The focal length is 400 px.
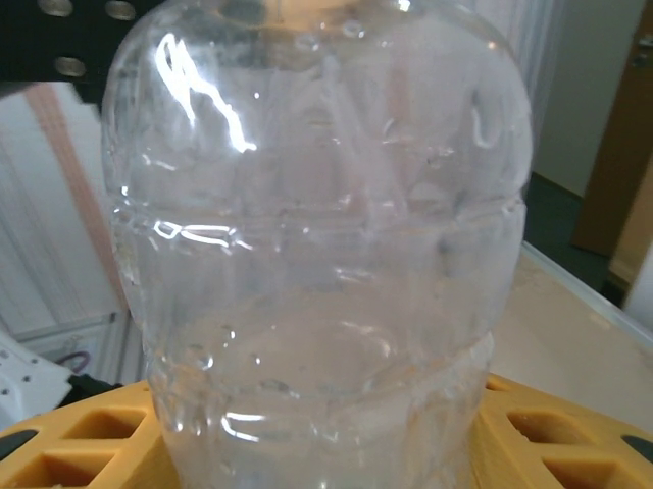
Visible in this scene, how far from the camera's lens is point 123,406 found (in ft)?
0.238

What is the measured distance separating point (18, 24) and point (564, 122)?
2.757m

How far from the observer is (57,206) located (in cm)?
60.1

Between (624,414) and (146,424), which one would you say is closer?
(146,424)

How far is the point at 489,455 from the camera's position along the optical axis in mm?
60

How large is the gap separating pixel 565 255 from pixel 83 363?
214.7 cm

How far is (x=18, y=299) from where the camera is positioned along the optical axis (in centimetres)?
65.3

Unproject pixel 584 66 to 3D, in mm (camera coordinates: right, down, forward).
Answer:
(1363, -920, 2087)

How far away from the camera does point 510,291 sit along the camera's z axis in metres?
0.703

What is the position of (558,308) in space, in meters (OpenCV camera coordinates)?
(0.389, 0.110, 0.661)

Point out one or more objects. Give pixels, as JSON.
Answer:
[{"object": "bottle", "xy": [316, 255]}]

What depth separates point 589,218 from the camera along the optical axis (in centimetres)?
200.1

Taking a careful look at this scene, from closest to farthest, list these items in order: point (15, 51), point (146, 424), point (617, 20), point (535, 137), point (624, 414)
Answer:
1. point (146, 424)
2. point (15, 51)
3. point (624, 414)
4. point (535, 137)
5. point (617, 20)

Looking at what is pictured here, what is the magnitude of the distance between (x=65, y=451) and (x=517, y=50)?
791 millimetres

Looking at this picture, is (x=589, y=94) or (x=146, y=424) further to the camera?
(x=589, y=94)

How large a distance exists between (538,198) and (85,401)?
114.40 inches

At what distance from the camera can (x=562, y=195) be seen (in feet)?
8.514

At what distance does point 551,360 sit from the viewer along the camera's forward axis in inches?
22.61
